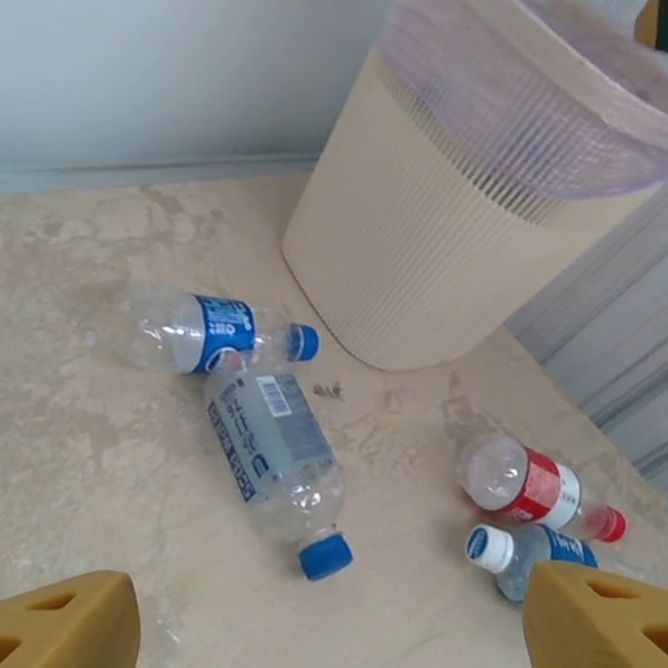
With scissors working down from the picture's top, which of the blue cap @ (321,559) or the blue-labelled bottle @ (281,458) do they reach first? The blue-labelled bottle.
Which would a vertical shutter slit moving right-to-left across the frame expose last, the blue cap @ (321,559) or the red-labelled bottle @ (511,481)? The blue cap.
To decrease the gap between the red-labelled bottle @ (511,481) and the blue cap @ (321,559) by moving only the red-labelled bottle @ (511,481), do I sweep it right or left in the image? Left.
Which of the blue-labelled bottle @ (281,458) or the blue cap @ (321,559) has the larger y coordinate if y increases upward in the image? The blue-labelled bottle.
